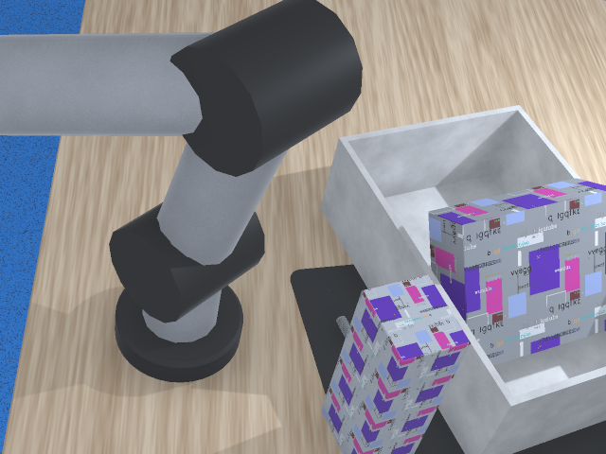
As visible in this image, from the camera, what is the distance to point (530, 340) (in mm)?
1026

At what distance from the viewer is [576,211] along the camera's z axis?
3.324 ft

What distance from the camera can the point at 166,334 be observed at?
0.964 m

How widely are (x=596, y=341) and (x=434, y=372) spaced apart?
1.174 feet

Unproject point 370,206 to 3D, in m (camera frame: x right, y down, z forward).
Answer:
(0.076, -0.023, 1.059)

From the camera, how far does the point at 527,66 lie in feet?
4.825

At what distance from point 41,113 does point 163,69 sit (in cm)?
10.4

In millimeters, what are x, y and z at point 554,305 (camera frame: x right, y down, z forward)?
(276, 86, 1030)

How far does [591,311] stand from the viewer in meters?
1.056

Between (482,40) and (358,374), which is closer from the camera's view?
(358,374)

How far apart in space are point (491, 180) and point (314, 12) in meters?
0.620

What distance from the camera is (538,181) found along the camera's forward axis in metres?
1.181

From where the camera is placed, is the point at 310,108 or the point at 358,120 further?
the point at 358,120

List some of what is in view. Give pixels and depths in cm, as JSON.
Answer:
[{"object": "box", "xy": [525, 266], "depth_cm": 100.0}]

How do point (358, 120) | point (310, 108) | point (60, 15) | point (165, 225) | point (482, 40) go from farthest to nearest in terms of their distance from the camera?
point (60, 15), point (482, 40), point (358, 120), point (165, 225), point (310, 108)

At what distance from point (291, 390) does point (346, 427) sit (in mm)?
89

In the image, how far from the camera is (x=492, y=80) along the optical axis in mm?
1430

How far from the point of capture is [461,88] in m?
1.404
